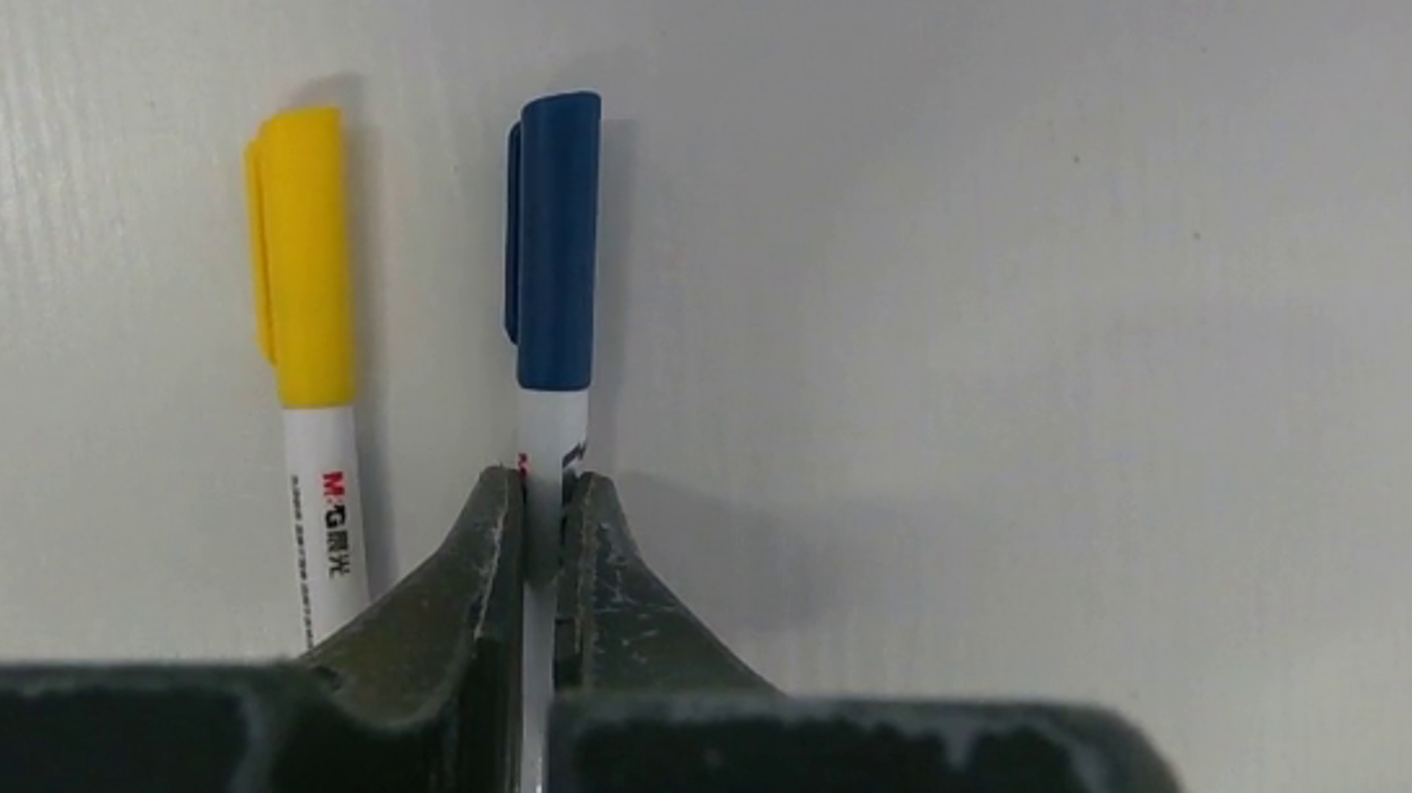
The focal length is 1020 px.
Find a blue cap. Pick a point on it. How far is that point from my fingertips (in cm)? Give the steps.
Where the fingertips would meet: at (609, 503), depth ≈ 14.9 cm
Blue cap: at (555, 141), depth ≈ 13.9 cm
Forward = object depth − fingertip depth = 13.9 − 14.9 = -1.0 cm
Right of the fingertips ≈ -0.7 cm
Down from the fingertips ≈ -5.1 cm
Total distance = √(forward² + right² + down²) = √((-1.0)² + (-0.7)² + (-5.1)²) = 5.2 cm
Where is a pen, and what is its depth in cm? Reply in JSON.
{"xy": [296, 159], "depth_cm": 14.2}
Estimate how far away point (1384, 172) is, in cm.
16.3
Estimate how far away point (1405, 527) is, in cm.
16.9
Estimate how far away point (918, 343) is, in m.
0.160
